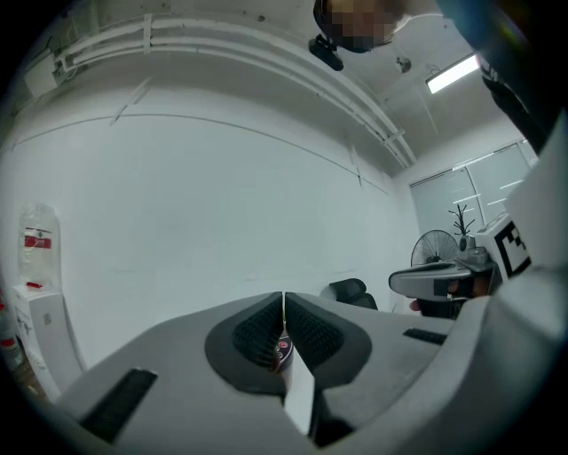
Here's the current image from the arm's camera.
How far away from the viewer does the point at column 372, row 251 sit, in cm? Approximately 133.6 cm.
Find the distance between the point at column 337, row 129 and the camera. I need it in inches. Approximately 65.0 in.
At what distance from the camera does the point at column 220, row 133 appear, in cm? Around 83.4 cm.
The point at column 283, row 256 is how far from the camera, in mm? 862 mm, roughly.
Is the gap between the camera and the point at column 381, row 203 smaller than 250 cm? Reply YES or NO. YES.
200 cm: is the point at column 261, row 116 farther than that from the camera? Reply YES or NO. NO.
